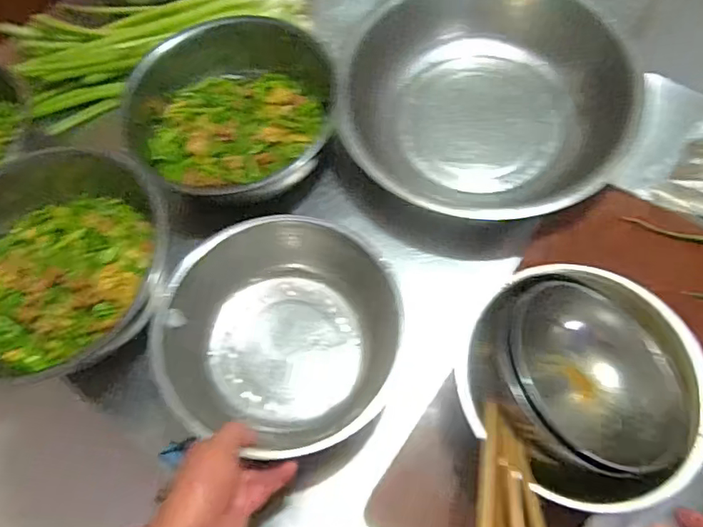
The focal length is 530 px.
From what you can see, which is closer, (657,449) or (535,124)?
(657,449)

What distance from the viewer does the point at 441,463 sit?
0.548 m

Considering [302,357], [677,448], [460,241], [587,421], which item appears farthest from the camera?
[460,241]

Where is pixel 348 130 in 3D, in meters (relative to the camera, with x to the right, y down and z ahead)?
(-0.003, -0.166, 0.646)

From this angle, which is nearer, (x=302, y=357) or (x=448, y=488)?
(x=448, y=488)

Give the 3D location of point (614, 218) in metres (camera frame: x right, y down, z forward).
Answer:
(0.310, -0.054, 0.622)

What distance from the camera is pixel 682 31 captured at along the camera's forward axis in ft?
2.196

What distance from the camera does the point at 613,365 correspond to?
0.505 m

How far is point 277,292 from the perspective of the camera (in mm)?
649

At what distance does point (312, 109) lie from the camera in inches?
28.90

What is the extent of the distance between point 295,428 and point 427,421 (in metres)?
0.140

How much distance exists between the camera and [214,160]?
69.0 centimetres

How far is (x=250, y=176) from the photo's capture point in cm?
69.2

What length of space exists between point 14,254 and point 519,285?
1.942ft

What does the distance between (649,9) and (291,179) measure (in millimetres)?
511

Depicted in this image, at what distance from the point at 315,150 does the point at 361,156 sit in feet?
0.204

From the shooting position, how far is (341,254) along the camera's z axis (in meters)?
0.590

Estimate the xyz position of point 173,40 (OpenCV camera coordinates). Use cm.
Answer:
(-24.2, -30.4, 70.1)

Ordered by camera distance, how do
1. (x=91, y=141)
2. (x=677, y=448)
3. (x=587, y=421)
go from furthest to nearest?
(x=91, y=141)
(x=587, y=421)
(x=677, y=448)

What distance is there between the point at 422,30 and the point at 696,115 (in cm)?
38.6

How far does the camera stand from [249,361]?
602 millimetres

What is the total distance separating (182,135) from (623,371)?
1.957ft
